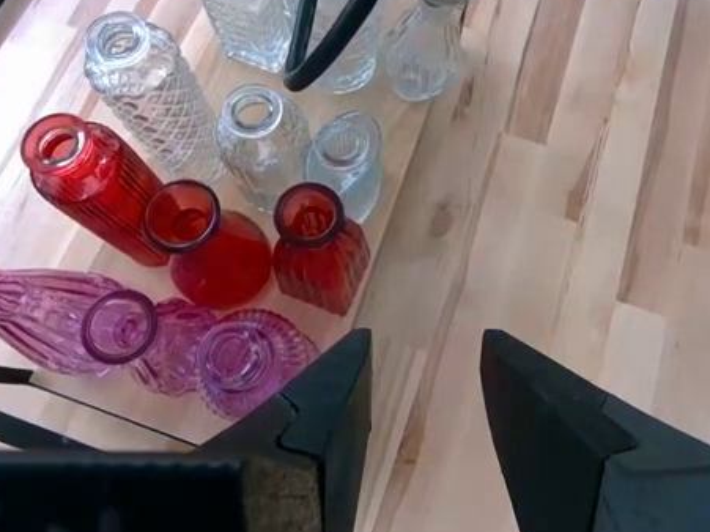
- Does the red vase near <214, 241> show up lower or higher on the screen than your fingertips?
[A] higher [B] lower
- [A]
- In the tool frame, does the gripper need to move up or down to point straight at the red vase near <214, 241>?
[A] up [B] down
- [B]
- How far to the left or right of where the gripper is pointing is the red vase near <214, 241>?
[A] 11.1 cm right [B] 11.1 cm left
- [B]
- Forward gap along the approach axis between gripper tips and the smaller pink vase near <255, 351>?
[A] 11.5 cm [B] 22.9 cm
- [A]
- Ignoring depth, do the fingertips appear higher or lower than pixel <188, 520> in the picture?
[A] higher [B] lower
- [A]
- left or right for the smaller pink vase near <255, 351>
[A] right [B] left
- [B]
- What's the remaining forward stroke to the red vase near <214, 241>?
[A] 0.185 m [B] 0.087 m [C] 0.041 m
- [A]
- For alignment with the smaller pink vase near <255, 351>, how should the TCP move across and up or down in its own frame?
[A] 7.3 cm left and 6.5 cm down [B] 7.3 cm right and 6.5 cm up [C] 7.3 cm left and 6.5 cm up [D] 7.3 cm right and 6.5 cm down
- [A]
